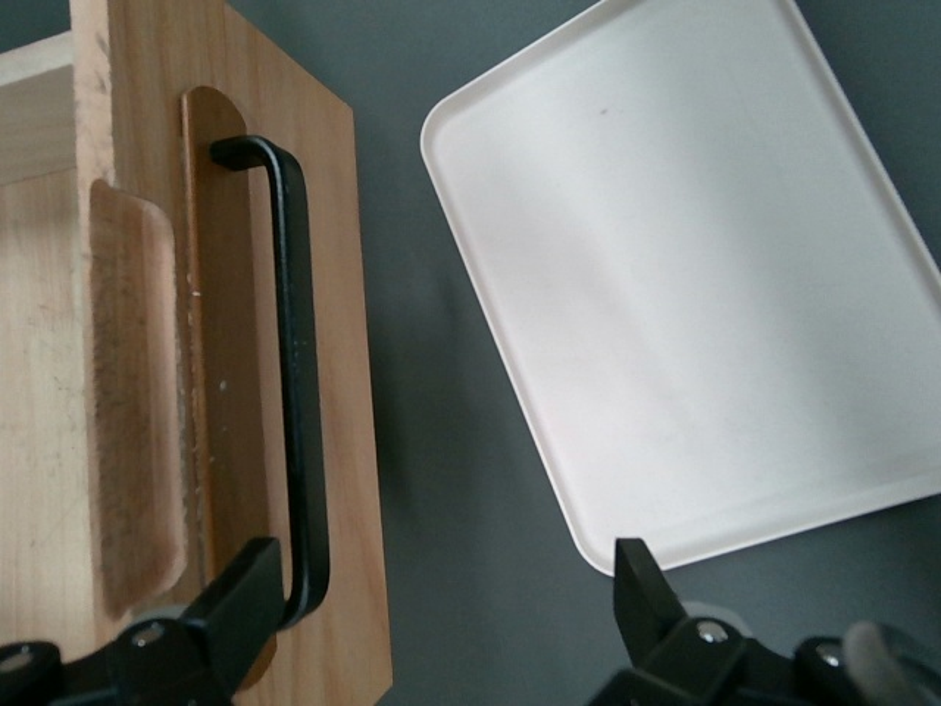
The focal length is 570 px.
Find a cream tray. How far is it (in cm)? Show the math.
Position in the image: (690, 294)
Endpoints: (501, 353), (898, 196)
Size in the image = √((898 - 501)² + (353 - 196)²) = 427 px
Physical size ≈ 28.3 cm
Distance from the camera = focal length · physical size / size in the image = 570 · 28.3 / 427 = 37.8 cm
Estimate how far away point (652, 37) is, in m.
0.413
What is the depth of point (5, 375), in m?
0.312
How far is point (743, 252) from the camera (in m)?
0.387
